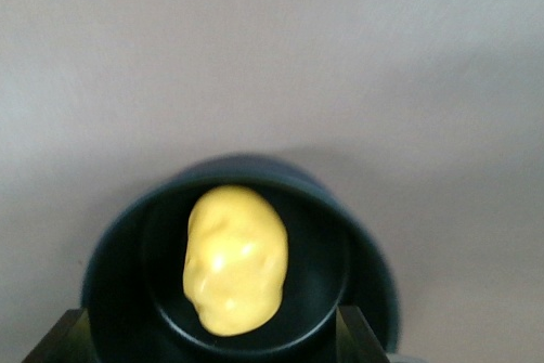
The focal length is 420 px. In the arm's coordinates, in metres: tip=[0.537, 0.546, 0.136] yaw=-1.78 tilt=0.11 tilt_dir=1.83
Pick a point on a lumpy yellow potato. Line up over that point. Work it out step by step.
Lumpy yellow potato: pixel (234, 272)
Going straight down, the gripper lands at: (233, 244)
Gap right in the picture ≈ 0.000 m
Gap up in the picture ≈ -0.016 m
Picture right, in the arm's axes = (cos(yaw), sin(yaw)) = (cos(-1.78), sin(-1.78)) = (-0.208, -0.978)
Picture up, in the arm's axes = (-sin(yaw), cos(yaw)) = (0.978, -0.208)
Move = gap right * picture right + gap up * picture up = 0.000 * (-0.208, -0.978) + (-0.016) * (0.978, -0.208) = (-0.016, 0.003) m
Target = tip + move = (0.537, 0.546) + (-0.016, 0.003) = (0.521, 0.549) m
Length of the move = sqrt((-0.016)^2 + 0.003^2) = 0.016 m
Lined up already (within 0.02 m)? 0.016 < 0.02, so yes
